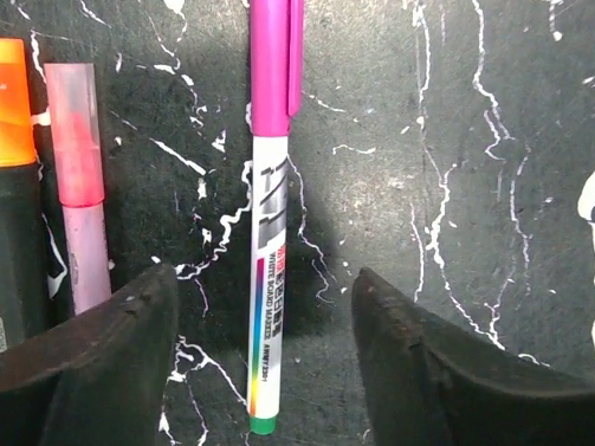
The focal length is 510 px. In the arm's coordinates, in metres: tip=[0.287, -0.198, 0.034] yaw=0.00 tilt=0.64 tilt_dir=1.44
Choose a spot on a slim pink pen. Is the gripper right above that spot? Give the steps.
Slim pink pen: pixel (69, 76)
Spot straight below the gripper: (261, 272)
Error right in the image ~ -0.051 m
Error up in the image ~ 0.057 m
Image right, in the arm's axes = (cos(yaw), sin(yaw)) = (cos(0.00), sin(0.00)) = (1.000, 0.000)
Image up, in the arm's axes = (-sin(yaw), cos(yaw)) = (0.000, 1.000)
Move = error right * image right + error up * image up = -0.051 * (1.000, 0.000) + 0.057 * (0.000, 1.000) = (-0.051, 0.057) m
Goal = tip + move = (0.287, -0.198) + (-0.051, 0.057) = (0.236, -0.141) m
Length of the move = sqrt((-0.051)**2 + 0.057**2) = 0.076 m
Lined up (within 0.02 m)? 0.076 >= 0.02, so no
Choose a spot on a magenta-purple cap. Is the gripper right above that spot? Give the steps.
Magenta-purple cap: pixel (275, 1)
Spot straight below the gripper: (261, 272)
Error right in the image ~ 0.004 m
Error up in the image ~ 0.076 m
Image right, in the arm's axes = (cos(yaw), sin(yaw)) = (cos(0.00), sin(0.00)) = (1.000, 0.000)
Image up, in the arm's axes = (-sin(yaw), cos(yaw)) = (0.000, 1.000)
Move = error right * image right + error up * image up = 0.004 * (1.000, 0.000) + 0.076 * (0.000, 1.000) = (0.004, 0.076) m
Goal = tip + move = (0.287, -0.198) + (0.004, 0.076) = (0.291, -0.122) m
Length of the move = sqrt(0.004**2 + 0.076**2) = 0.076 m
Lined up (within 0.02 m)? 0.076 >= 0.02, so no
